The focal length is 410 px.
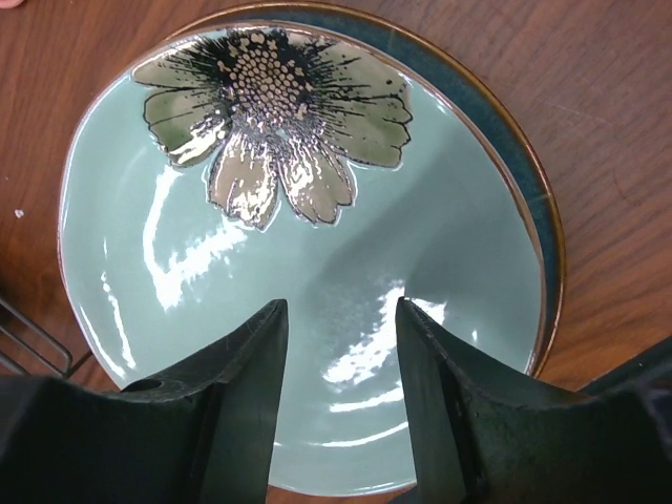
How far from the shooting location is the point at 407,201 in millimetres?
143

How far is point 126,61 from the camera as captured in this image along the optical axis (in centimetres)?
19.3

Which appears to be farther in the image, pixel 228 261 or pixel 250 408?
pixel 228 261

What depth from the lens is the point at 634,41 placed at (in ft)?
0.46

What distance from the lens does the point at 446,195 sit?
0.13 meters

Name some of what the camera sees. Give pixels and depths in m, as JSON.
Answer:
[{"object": "pale green flower-marked plate", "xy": [315, 210], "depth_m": 0.157}]

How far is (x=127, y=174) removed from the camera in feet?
0.52

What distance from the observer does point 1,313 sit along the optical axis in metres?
0.28

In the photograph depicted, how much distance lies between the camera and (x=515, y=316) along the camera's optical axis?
140mm

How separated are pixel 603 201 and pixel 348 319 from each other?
0.370ft

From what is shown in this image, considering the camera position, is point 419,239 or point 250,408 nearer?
point 250,408

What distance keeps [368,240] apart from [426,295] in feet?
0.10

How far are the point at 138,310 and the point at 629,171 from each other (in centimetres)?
21.5

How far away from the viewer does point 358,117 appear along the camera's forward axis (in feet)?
0.43

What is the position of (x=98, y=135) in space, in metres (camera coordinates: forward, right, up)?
(0.144, -0.087, 0.043)

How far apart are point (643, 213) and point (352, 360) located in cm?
13.1

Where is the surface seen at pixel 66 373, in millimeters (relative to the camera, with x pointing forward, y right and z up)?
(288, -196, -81)

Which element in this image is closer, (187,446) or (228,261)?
(187,446)
